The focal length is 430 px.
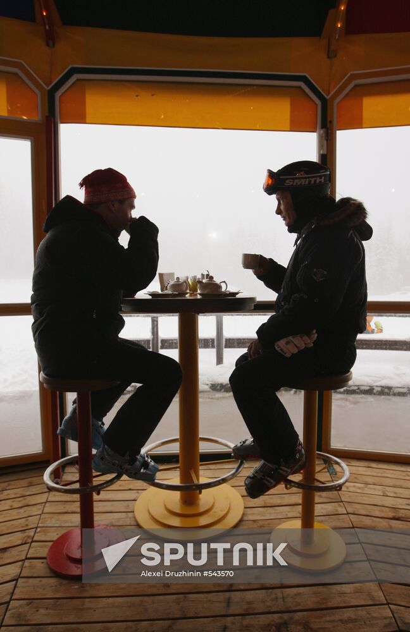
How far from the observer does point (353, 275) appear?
1.71 m

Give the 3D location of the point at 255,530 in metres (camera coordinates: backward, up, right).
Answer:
(-2.12, -1.07, 0.25)

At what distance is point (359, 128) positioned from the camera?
2.78 metres

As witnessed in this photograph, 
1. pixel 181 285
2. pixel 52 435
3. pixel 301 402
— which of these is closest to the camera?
pixel 181 285

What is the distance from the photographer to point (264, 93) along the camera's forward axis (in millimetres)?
2727

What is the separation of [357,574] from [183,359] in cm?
121

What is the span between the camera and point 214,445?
296 cm

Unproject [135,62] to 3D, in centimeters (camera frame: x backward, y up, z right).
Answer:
(-262, 156, -43)

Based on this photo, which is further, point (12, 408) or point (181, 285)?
point (12, 408)

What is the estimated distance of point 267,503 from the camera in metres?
2.38

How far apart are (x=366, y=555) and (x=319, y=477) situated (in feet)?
2.63

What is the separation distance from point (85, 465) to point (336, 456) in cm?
188

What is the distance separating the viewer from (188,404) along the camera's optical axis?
2.16 metres

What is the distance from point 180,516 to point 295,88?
266 cm

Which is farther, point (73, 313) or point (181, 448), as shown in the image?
point (181, 448)

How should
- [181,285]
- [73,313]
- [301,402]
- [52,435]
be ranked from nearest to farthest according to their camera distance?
1. [73,313]
2. [181,285]
3. [52,435]
4. [301,402]

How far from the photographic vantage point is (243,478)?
2654 mm

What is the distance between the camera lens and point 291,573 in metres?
1.82

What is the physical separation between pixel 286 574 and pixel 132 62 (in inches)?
114

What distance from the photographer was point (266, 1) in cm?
266

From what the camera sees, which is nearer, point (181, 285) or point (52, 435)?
point (181, 285)

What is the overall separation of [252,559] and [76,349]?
123cm

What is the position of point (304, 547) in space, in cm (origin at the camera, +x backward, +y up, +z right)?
(-192, -105, 45)
